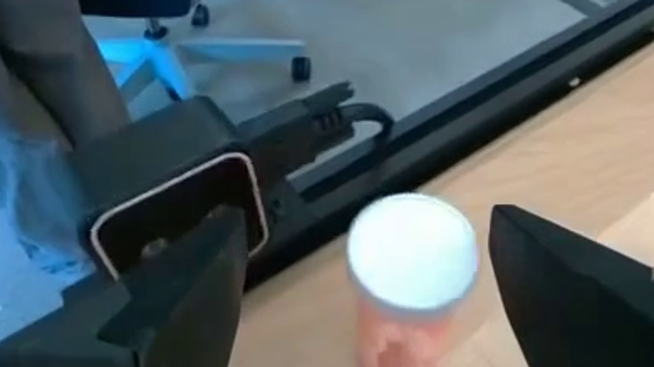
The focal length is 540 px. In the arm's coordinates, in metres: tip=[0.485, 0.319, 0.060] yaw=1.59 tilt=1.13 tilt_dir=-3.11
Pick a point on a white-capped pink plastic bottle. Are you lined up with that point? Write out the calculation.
White-capped pink plastic bottle: pixel (408, 290)
Where the gripper would land if it went straight down: (377, 239)
Error right in the image: about 0.005 m
Error up in the image: about -0.011 m
Image right, in the arm's axes = (cos(yaw), sin(yaw)) = (cos(1.59), sin(1.59)) = (-0.019, 1.000)
Image up, in the arm's axes = (-sin(yaw), cos(yaw)) = (-1.000, -0.019)
Move = error right * image right + error up * image up = 0.005 * (-0.019, 1.000) + (-0.011) * (-1.000, -0.019) = (0.011, 0.005) m
Target = tip + move = (0.485, 0.319) + (0.011, 0.005) = (0.496, 0.324) m
Length of the move = sqrt(0.011^2 + 0.005^2) = 0.012 m
Lined up (within 0.02 m)? 0.012 < 0.02, so yes
